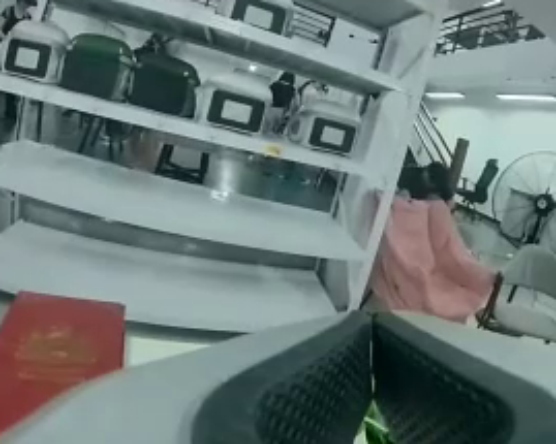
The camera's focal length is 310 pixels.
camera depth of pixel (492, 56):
3.57 m
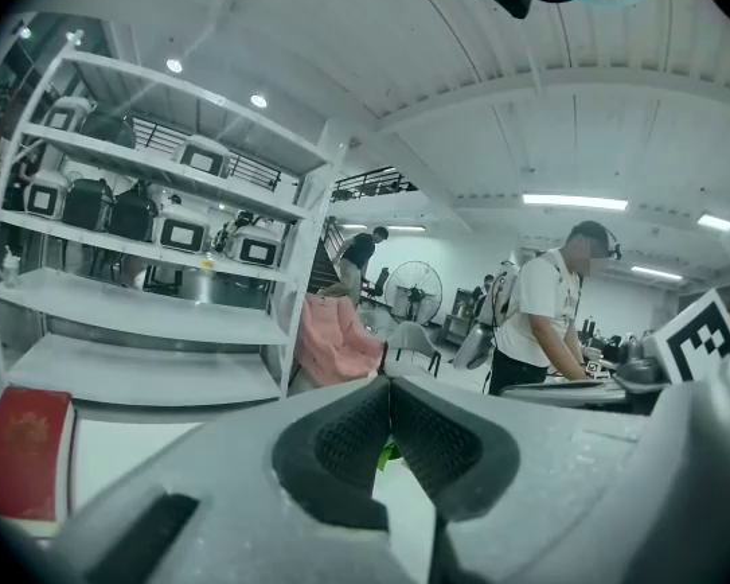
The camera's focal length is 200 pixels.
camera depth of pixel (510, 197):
2.60 m
